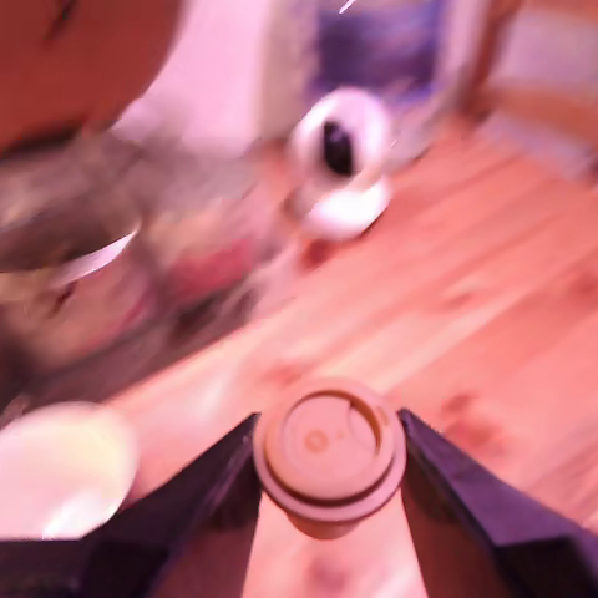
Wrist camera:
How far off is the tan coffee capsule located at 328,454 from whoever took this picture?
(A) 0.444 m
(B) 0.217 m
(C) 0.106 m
(C)
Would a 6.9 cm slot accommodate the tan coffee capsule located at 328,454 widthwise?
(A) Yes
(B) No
(A)
